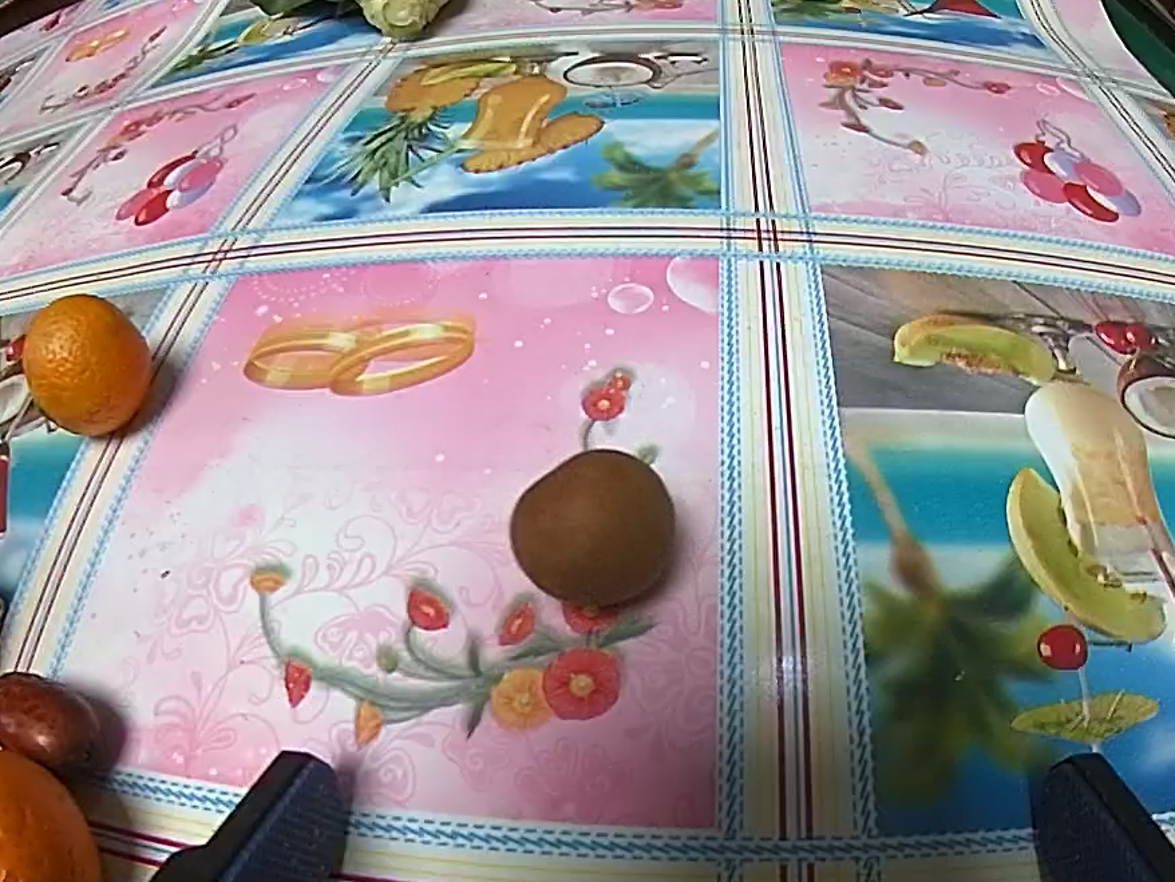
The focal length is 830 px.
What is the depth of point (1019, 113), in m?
0.242
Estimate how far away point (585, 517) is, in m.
0.117
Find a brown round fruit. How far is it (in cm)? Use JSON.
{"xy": [594, 525], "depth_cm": 11.7}
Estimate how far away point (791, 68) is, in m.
0.253
